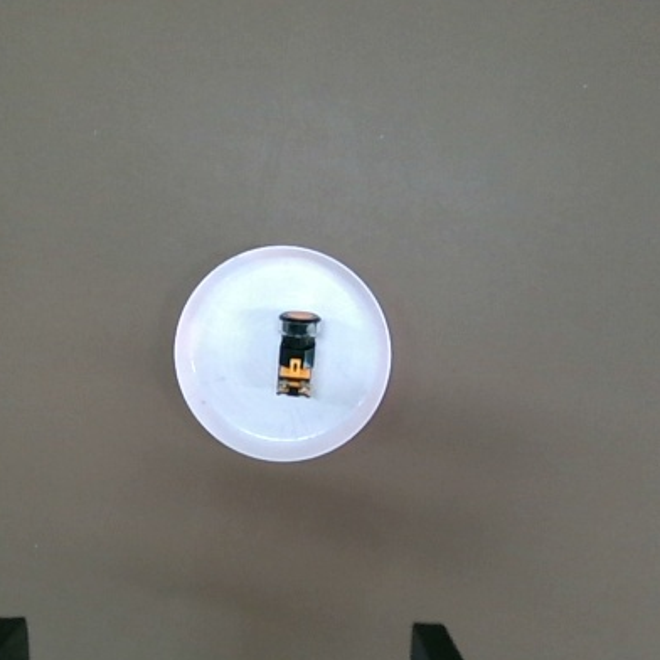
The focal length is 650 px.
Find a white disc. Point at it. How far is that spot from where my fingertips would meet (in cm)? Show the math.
Where the fingertips would meet: at (225, 639), depth ≈ 16.4 cm
White disc: at (228, 335), depth ≈ 57.2 cm
Ahead = object depth − fingertip depth = 57.2 − 16.4 = 40.8 cm
Right of the fingertips ≈ -2.4 cm
Down from the fingertips ≈ -11.7 cm
Total distance = √(ahead² + right² + down²) = √(40.8² + (-2.4)² + (-11.7)²) = 42.5 cm
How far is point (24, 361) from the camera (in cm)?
60.2
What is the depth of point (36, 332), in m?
0.59
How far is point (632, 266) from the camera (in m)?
0.53
